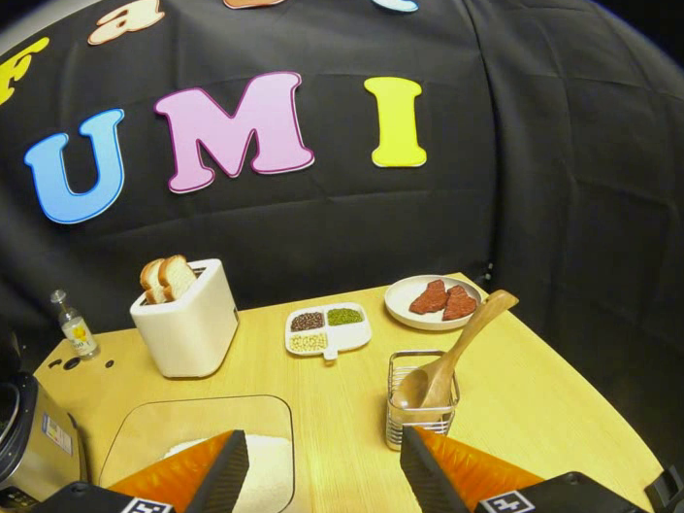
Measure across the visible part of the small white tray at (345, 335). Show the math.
True size ≈ 16.4 cm
Opposite edges: (283, 339), (369, 326)
Size in pixels = √((369 - 283)² + (339 - 326)²) = 87 px
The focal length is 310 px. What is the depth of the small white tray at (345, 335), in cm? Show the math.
Distance from the camera = focal length × true size / size in pixels = 310 × 16.4 / 87 = 58.4 cm
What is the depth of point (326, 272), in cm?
83.4
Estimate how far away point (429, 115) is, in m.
0.696
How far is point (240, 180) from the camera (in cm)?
68.1
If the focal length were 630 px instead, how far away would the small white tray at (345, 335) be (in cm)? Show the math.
Distance from the camera = focal length × true size / size in pixels = 630 × 16.4 / 87 = 118.8 cm
